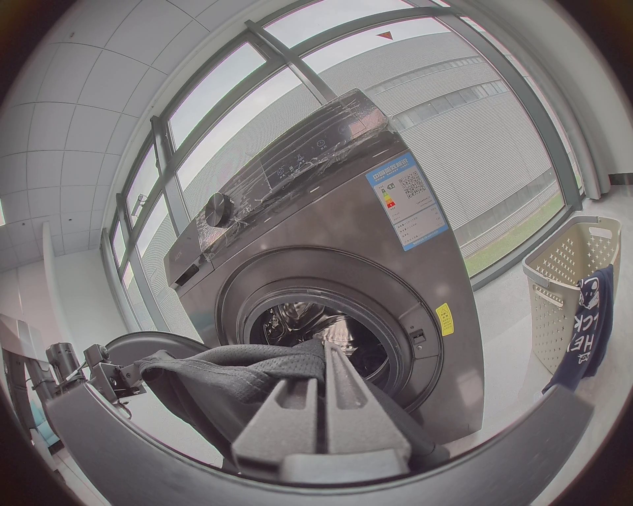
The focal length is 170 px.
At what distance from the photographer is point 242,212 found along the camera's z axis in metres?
0.253

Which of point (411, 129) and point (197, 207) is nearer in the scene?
point (411, 129)

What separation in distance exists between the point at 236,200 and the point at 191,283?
235mm

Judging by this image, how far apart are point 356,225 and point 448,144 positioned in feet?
3.526

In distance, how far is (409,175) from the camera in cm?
18.9

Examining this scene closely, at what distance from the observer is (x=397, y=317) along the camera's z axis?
233mm

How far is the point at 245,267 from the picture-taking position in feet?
0.945

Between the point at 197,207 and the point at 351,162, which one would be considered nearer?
the point at 351,162

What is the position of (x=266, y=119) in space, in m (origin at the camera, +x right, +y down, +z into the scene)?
(-0.370, -0.964, 1.020)

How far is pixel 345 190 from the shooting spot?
213 mm

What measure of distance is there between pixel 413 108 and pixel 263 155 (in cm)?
109.2

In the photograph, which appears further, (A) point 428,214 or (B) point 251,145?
(B) point 251,145

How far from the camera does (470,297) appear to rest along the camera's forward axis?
7.41 inches

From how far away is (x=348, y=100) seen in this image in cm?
18.9

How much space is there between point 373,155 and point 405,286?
0.583ft

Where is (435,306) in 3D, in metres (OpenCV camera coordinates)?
(0.166, 0.075, 0.206)

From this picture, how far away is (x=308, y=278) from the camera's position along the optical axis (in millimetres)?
263
